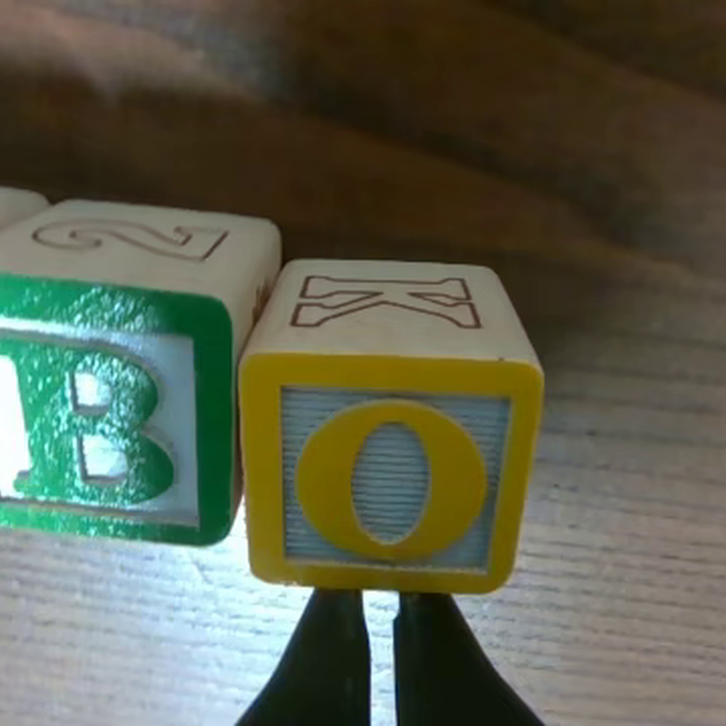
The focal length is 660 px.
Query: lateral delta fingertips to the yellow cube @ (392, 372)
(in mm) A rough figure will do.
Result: 3 right
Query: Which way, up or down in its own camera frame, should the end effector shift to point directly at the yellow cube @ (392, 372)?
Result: up
